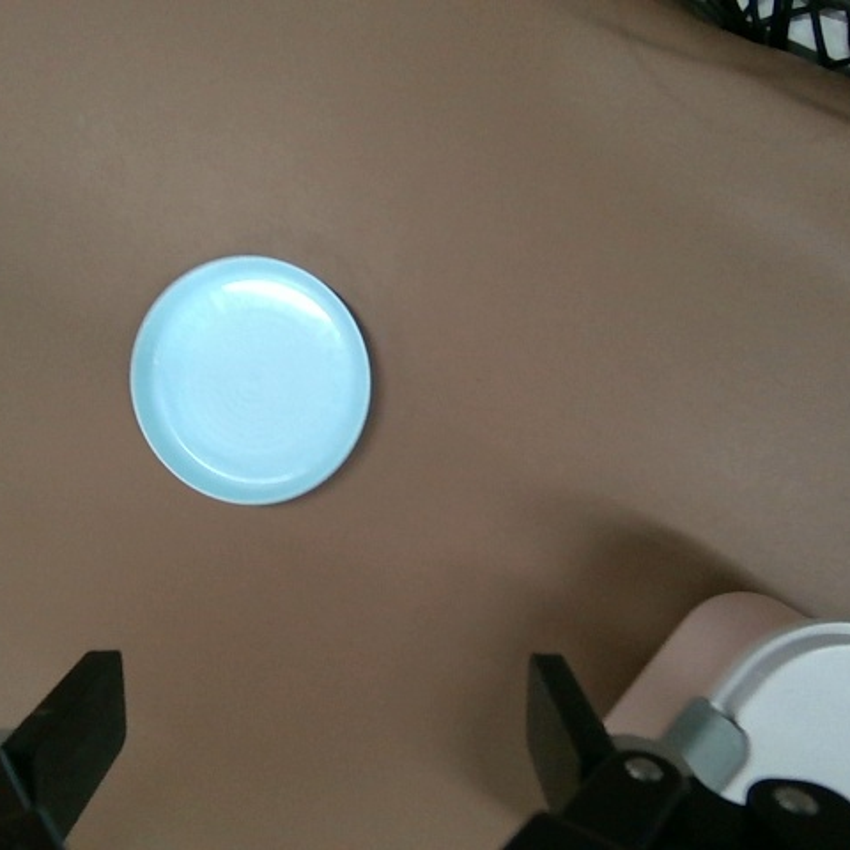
- lateral correction for the blue plate at x=252, y=381: Left
- the blue plate at x=252, y=381 approach depth from fingertips: 37.1 cm
- tool-frame up/down offset to the blue plate at x=252, y=381: 6.9 cm up
